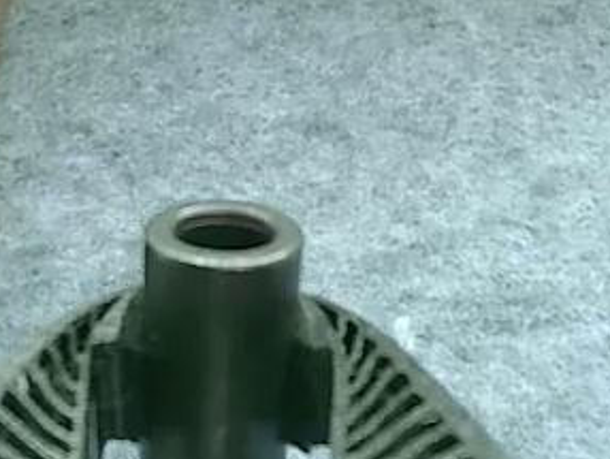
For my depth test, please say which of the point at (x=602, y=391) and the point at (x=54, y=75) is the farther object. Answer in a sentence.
The point at (x=54, y=75) is farther.

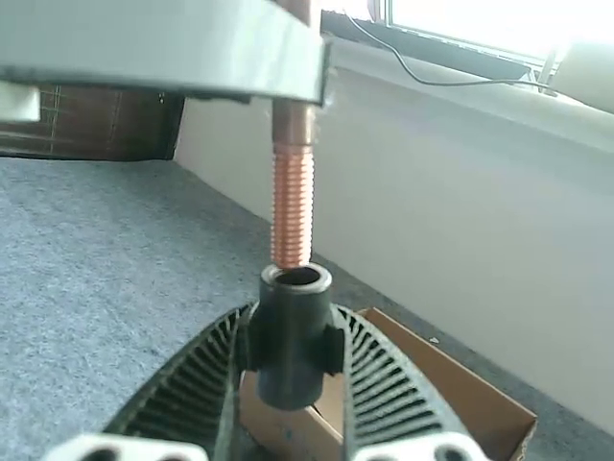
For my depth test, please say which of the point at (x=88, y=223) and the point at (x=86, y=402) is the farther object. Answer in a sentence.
The point at (x=88, y=223) is farther.

